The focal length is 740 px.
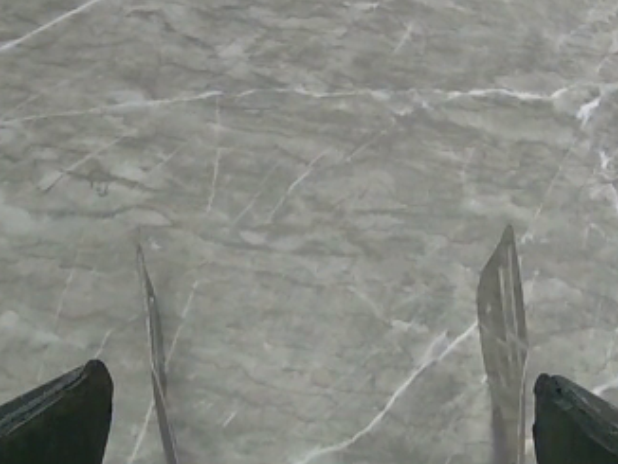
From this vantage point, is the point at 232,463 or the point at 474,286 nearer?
the point at 232,463

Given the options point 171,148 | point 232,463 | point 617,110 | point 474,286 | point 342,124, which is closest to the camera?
point 232,463

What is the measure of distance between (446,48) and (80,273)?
209 millimetres

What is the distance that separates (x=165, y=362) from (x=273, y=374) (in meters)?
0.036

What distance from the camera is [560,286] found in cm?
28.5

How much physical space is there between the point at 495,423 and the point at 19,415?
6.84 inches

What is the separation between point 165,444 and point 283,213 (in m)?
0.104

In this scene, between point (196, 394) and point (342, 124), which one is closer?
point (196, 394)

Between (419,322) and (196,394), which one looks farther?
(419,322)

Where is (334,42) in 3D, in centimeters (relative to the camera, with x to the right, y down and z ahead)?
(1.3, -9.0, 36.4)

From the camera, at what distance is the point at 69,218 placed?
282 mm

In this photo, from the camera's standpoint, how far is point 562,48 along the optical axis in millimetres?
382

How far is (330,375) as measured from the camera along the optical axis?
250 mm

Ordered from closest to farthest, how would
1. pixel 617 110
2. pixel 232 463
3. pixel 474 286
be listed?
pixel 232 463, pixel 474 286, pixel 617 110

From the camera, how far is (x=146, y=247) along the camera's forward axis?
27.8 cm

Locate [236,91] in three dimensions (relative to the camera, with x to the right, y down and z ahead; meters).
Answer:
(-0.032, -0.061, 0.335)

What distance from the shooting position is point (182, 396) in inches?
9.49

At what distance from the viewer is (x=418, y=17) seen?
38.3 cm

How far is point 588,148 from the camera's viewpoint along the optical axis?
0.336 m

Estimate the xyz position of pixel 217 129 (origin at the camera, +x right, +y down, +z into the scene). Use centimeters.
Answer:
(-3.8, -4.2, 31.9)

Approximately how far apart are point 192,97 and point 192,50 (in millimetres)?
32

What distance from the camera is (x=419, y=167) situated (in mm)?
317
